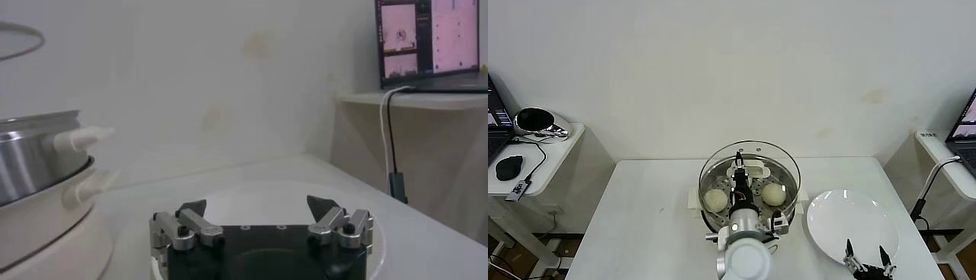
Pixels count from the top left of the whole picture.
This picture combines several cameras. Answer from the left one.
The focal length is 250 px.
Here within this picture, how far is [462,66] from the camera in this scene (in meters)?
0.765

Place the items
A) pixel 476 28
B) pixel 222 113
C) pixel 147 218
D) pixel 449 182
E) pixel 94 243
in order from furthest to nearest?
pixel 449 182, pixel 476 28, pixel 222 113, pixel 147 218, pixel 94 243

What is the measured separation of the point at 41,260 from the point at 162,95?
46.3cm

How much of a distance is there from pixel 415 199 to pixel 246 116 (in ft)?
2.209

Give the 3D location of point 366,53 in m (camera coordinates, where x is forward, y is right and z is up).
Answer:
(0.762, 0.366, 0.279)

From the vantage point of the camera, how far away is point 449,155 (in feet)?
2.842

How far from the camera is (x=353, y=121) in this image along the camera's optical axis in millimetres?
794

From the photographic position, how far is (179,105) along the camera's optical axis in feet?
2.168

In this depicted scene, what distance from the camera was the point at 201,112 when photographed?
0.677m

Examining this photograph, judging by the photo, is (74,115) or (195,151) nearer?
(74,115)

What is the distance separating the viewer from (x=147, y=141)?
0.659 m

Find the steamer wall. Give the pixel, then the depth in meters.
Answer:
(35, 155), 0.252 meters

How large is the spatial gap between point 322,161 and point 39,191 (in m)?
0.592

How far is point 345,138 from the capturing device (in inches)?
31.41

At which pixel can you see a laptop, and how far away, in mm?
[431,41], 725 mm

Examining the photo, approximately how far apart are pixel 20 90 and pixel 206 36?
453 mm

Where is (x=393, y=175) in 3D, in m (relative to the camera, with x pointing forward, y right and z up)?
(0.550, 0.326, -0.069)

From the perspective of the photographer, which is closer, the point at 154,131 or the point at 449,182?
the point at 154,131

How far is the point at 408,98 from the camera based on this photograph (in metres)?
0.529
